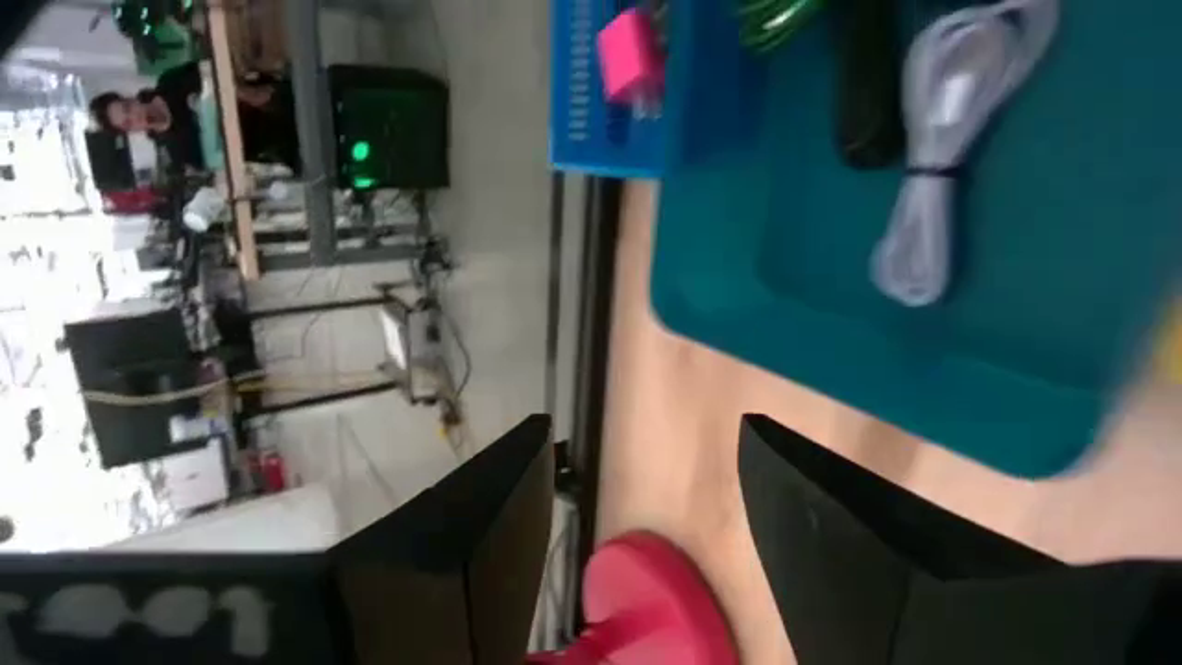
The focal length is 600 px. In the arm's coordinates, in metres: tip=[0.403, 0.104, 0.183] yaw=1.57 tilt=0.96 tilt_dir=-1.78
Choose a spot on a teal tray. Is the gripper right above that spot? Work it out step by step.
Teal tray: at (1035, 351)
Going straight down, the gripper lands at: (1041, 335)
Offset right in the picture ≈ -0.002 m
Offset up in the picture ≈ -0.007 m
Picture right, in the arm's axes = (cos(yaw), sin(yaw)) = (cos(1.57), sin(1.57)) = (0.001, 1.000)
Picture up, in the arm's axes = (-sin(yaw), cos(yaw)) = (-1.000, 0.001)
Move = offset right × picture right + offset up × picture up = -0.002 × (0.001, 1.000) + (-0.007) × (-1.000, 0.001) = (0.007, -0.002) m
Goal = tip + move = (0.403, 0.104) + (0.007, -0.002) = (0.410, 0.102) m
Distance to move = √(0.007² + (-0.002)²) = 0.007 m
Lined up (within 0.02 m)? 0.007 < 0.02, so yes
